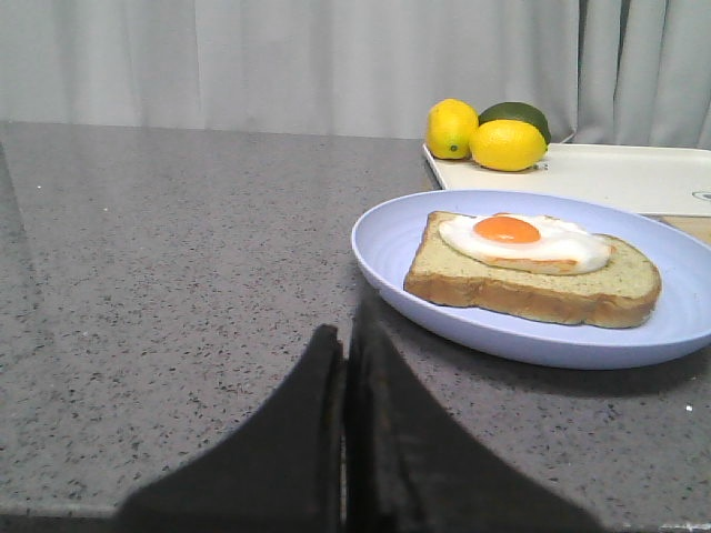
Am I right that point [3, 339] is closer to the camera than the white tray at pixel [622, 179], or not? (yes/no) Yes.
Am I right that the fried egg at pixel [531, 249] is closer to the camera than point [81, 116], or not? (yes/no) Yes.
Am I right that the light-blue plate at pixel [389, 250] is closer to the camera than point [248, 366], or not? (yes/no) No.
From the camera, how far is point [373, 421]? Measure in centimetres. About 8.5 centimetres.
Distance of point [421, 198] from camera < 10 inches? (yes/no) No.
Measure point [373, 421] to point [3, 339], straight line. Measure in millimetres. About 263 millimetres.
